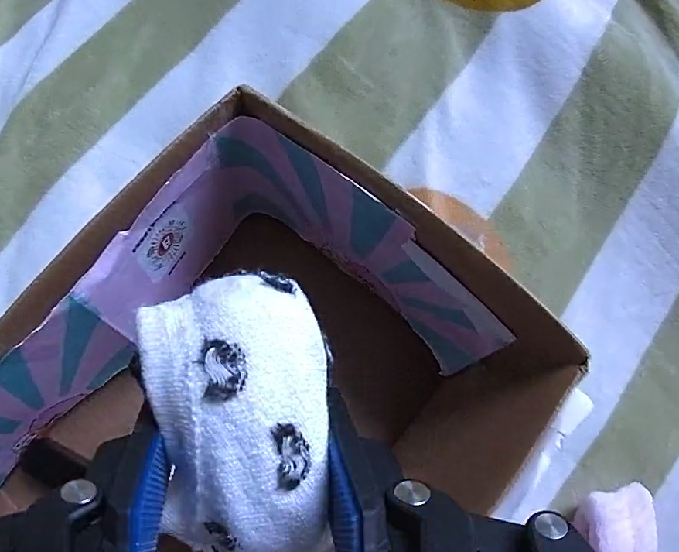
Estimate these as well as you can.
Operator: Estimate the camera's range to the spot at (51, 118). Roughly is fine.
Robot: The camera is 24 centimetres from the spot at (51, 118).
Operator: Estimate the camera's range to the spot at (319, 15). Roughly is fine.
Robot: The camera is 26 centimetres from the spot at (319, 15).
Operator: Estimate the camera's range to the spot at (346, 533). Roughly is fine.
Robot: The camera is 8 centimetres from the spot at (346, 533).
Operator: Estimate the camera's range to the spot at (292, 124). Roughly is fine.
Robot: The camera is 16 centimetres from the spot at (292, 124).
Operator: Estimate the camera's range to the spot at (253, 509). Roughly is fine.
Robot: The camera is 9 centimetres from the spot at (253, 509).
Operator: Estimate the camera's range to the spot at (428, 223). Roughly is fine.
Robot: The camera is 16 centimetres from the spot at (428, 223).
